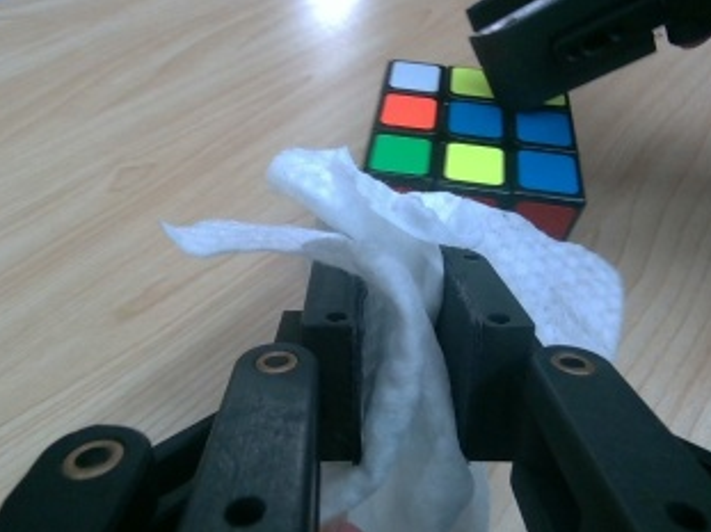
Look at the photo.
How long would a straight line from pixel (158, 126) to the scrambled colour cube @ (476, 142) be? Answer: 15.4 cm
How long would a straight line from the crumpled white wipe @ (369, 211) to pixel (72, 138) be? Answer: 18.6 cm
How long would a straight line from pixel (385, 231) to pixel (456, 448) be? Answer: 3.9 cm
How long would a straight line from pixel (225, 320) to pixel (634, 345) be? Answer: 13.4 cm
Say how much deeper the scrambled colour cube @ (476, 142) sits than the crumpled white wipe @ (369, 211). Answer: 4.2 cm
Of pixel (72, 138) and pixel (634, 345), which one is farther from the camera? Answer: pixel (72, 138)
